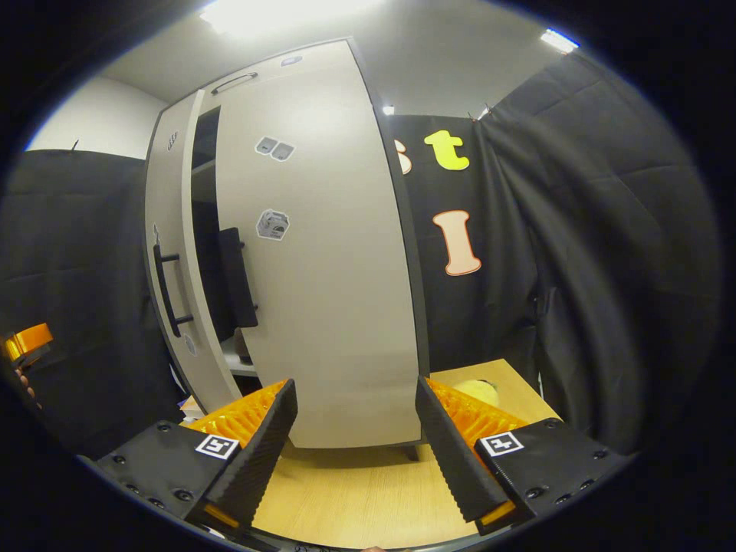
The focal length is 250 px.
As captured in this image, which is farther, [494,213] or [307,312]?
[494,213]

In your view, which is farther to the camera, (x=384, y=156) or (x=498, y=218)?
(x=498, y=218)

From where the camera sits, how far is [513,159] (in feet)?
2.742

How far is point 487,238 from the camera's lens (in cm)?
96.8

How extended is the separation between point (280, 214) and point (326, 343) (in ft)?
0.606

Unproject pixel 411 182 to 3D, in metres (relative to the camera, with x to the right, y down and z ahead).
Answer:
(0.187, -0.452, 0.956)

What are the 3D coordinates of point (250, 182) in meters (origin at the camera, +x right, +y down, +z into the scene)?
(-0.141, -0.130, 0.252)

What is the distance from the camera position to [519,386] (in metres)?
0.564

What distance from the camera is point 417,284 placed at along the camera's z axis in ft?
0.943

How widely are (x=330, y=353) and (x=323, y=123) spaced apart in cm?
33.6

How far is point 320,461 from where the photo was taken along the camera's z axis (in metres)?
0.428

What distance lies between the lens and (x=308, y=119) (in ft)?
0.811

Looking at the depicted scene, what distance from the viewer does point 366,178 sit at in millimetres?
265

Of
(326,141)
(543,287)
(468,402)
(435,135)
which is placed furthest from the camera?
(435,135)

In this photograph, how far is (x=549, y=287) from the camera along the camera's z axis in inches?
30.93

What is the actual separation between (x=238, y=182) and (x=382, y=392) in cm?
36.5

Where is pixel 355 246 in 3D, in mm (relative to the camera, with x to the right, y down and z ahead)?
(-14, -38, 275)

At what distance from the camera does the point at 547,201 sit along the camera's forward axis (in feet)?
2.313

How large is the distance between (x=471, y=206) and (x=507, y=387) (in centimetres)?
82.4

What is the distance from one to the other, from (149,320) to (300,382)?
67.5 centimetres

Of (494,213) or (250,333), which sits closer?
(250,333)

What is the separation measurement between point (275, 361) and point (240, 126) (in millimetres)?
368

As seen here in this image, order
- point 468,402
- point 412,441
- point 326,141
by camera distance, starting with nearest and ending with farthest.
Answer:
point 468,402
point 326,141
point 412,441
